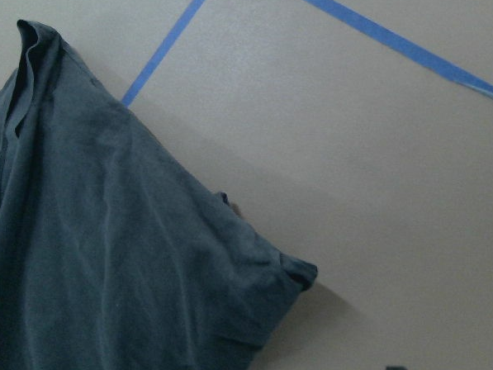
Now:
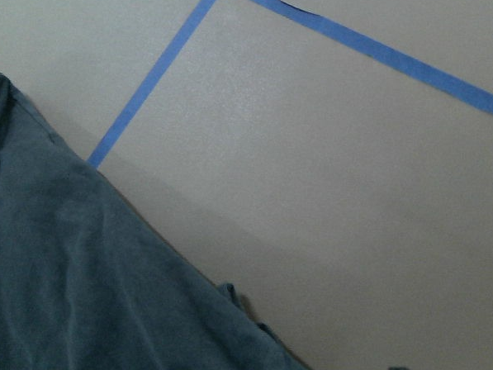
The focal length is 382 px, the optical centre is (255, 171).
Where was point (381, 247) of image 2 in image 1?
[337, 169]
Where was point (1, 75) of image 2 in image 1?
[53, 30]
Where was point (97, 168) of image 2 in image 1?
[128, 107]
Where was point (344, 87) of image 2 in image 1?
[321, 46]
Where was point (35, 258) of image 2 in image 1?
[81, 171]
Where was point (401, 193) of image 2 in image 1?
[356, 130]
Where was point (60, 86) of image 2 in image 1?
[100, 40]
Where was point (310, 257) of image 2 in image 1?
[284, 176]
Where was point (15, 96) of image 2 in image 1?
[64, 47]
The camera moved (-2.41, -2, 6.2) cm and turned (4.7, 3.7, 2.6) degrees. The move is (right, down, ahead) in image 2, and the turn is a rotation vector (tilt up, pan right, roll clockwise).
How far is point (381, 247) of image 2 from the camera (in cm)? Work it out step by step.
Match in image 1: (337, 169)
Lens distortion: small
Corrected for the turn = (337, 169) rotated by (-4.7, -3.7, -2.6) degrees = (312, 197)
Disparity in x = 312 - 381 = -69 px
Pixels from centre = 312 - 255 = 57 px
Depth = (focal length * move right - pixels from centre * move ahead) / disparity = (382 * (-2.41) - 57 * 6.2) / (-69) = (-920.62 - 353.4) / (-69) = -1274.02 / (-69) = 18.5 cm
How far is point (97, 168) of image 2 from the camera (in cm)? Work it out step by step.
Match in image 1: (128, 107)
Lens distortion: small
Corrected for the turn = (128, 107) rotated by (-4.7, -3.7, -2.6) degrees = (99, 144)
Disparity in y = 144 - 168 = -24 px
Pixels from centre = 144 - 171 = -27 px
Depth = (focal length * move down - pixels from centre * move ahead) / disparity = (382 * (-2) - (-27) * 6.2) / (-24) = (-764 - (-167.4)) / (-24) = -596.6 / (-24) = 24.9 cm
